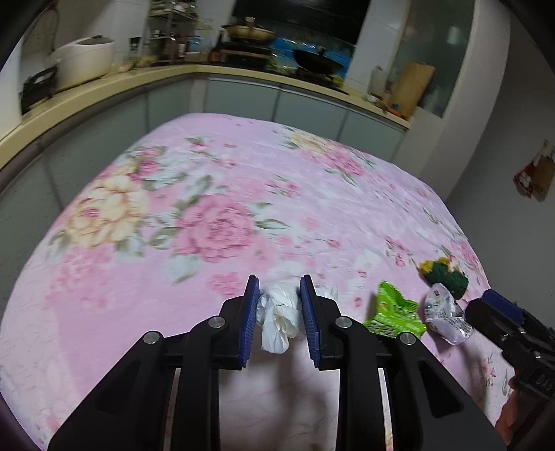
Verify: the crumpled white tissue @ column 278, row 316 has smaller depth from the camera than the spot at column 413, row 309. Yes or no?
Yes
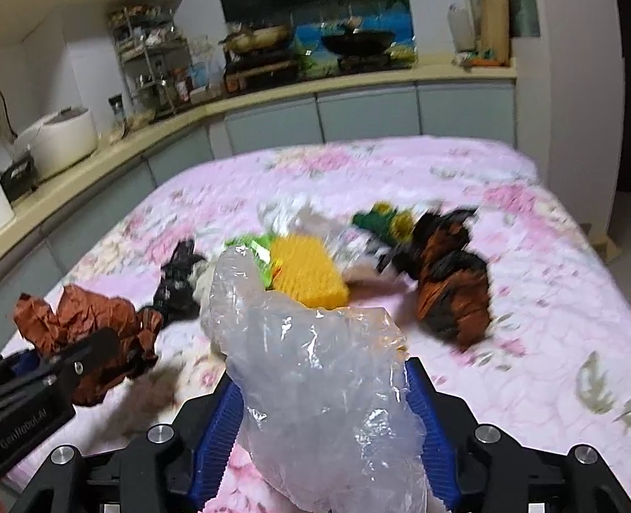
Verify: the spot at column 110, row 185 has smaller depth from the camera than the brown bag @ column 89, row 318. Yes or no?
No
